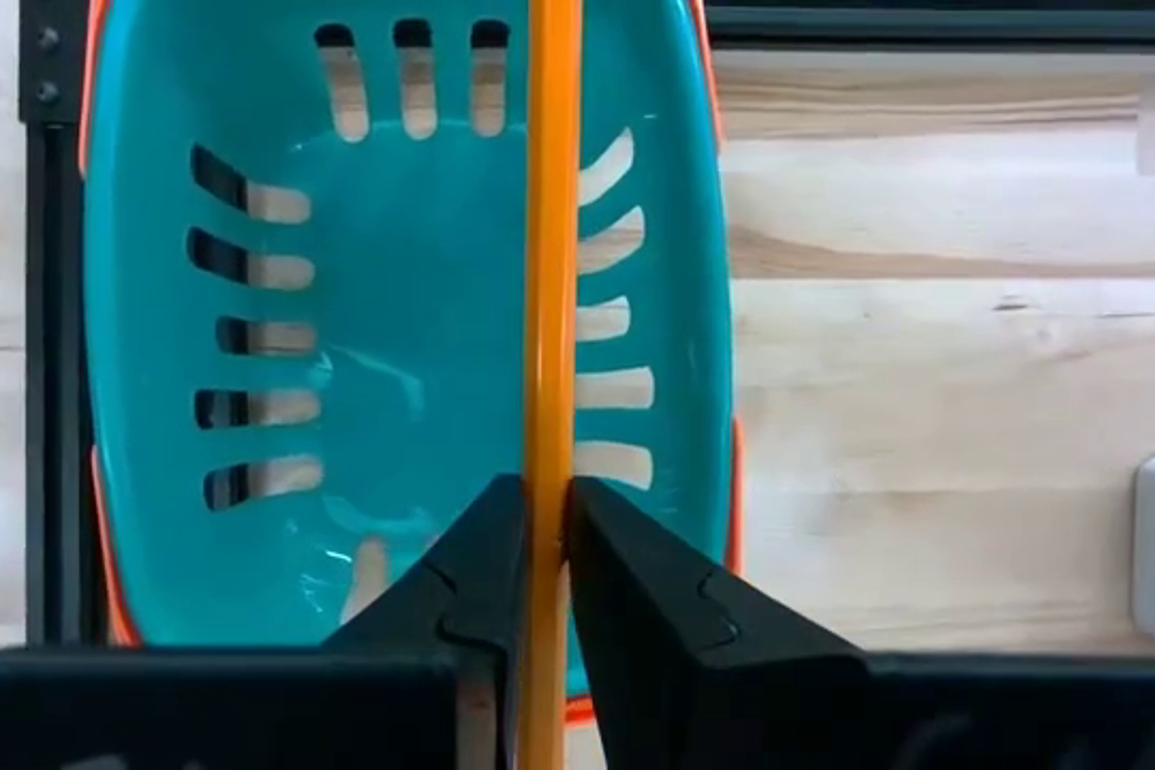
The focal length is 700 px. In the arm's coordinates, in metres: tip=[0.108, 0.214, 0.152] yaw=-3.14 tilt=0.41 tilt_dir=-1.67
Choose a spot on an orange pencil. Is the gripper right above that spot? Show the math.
Orange pencil: at (550, 279)
Where the gripper would land: (503, 462)
Gap right in the picture ≈ -0.003 m
Gap up in the picture ≈ 0.033 m
Picture right, in the arm's axes = (cos(yaw), sin(yaw)) = (cos(-3.14), sin(-3.14)) = (-1.000, -0.002)
Picture up, in the arm's axes = (-sin(yaw), cos(yaw)) = (0.002, -1.000)
Move = gap right × picture right + gap up × picture up = -0.003 × (-1.000, -0.002) + 0.033 × (0.002, -1.000) = (0.003, -0.033) m
Goal = tip + move = (0.108, 0.214) + (0.003, -0.033) = (0.111, 0.181) m
Length of the move = √(0.003² + (-0.033)²) = 0.033 m
Lined up (within 0.02 m)? 0.033 ≥ 0.02, so no
